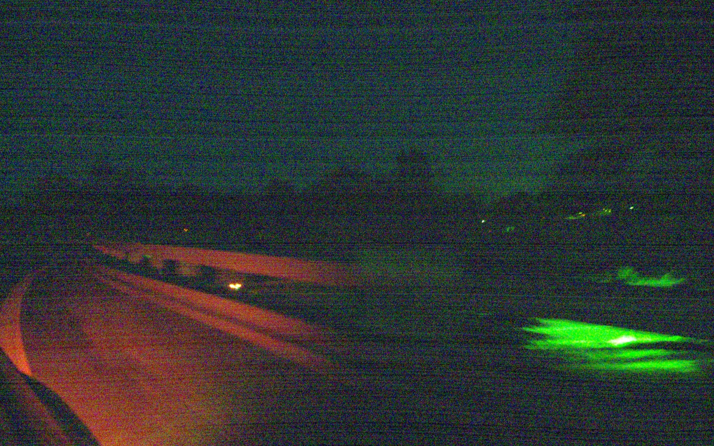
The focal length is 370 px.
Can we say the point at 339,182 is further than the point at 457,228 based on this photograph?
Yes

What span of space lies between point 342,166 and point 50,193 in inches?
1937

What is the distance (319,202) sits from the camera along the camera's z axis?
57.9m

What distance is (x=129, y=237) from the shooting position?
7165 centimetres

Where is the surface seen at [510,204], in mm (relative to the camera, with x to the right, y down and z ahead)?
(23024, -2345, 53763)

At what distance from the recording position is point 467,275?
7.85m

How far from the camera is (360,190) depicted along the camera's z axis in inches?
2485

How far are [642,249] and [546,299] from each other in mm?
4101

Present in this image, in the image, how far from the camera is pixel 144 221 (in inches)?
2814

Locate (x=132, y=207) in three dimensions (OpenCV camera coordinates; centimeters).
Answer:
(-4082, -256, 6931)

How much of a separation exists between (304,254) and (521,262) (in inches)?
2456

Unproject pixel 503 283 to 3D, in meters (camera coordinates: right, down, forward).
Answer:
(3.38, 1.34, 8.24)

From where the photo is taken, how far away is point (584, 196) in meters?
12.0

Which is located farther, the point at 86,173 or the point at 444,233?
the point at 86,173

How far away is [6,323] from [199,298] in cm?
4150

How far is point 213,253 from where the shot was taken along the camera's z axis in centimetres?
6147

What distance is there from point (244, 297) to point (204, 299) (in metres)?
15.6

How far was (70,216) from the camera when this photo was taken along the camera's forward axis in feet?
200

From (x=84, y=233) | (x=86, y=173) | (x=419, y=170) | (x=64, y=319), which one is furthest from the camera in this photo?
(x=86, y=173)

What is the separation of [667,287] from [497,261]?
2893 cm

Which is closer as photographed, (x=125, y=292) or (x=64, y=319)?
(x=125, y=292)

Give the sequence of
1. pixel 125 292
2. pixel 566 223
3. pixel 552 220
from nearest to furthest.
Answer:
pixel 125 292, pixel 566 223, pixel 552 220

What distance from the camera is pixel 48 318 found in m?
8.65
